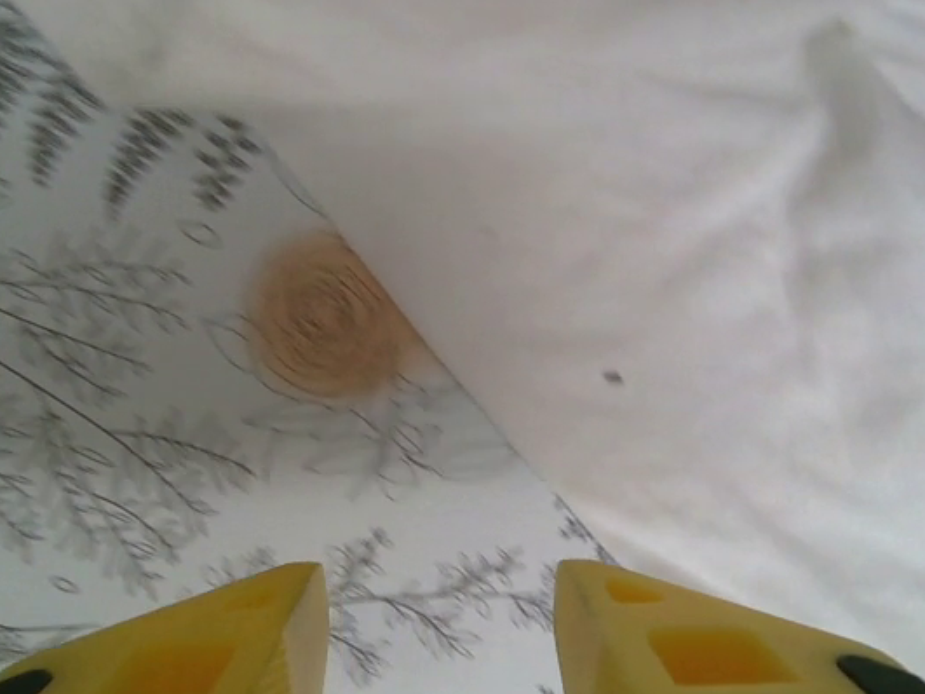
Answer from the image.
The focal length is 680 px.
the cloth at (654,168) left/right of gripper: right
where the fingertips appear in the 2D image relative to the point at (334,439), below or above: below
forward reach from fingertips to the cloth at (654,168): 4.1 in
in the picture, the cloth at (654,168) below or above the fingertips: above
